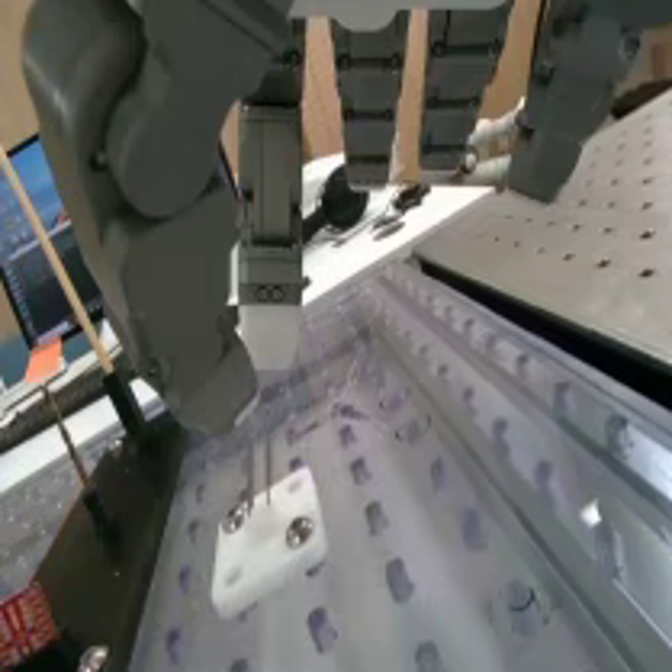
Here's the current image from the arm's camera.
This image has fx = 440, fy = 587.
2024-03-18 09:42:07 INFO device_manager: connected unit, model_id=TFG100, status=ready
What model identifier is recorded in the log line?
The recorded model identifier is TFG100.
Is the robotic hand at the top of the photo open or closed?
Partly closed, thumb and forefinger nearly pinched.
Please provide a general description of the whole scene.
A dark grey, multi-fingered robotic hand reaches over a translucent surface with rows of holes, on which a white piece is fastened with screws. A perforated light-coloured panel is visible on the right, and a dark board with upright rods stands on the left. A screen and a white table holding dark items appear in the background.
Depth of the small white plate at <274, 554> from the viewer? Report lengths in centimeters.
14.6 cm
